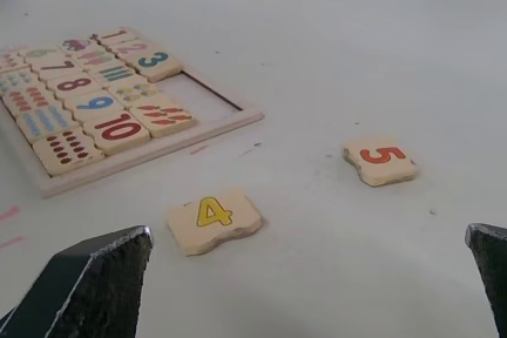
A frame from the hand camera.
> How far does the tile @ (201, 224) sit from the puzzle board @ (79, 107)? (in centimetres)
roughly 13.6 centimeters
> The tile @ (201, 224) vs the puzzle board @ (79, 107), which is nearer the lens?
Pretty sure it's the tile.
> Tell me the actual length of the tile @ (201, 224). (in centimetres)
close to 3.7 centimeters
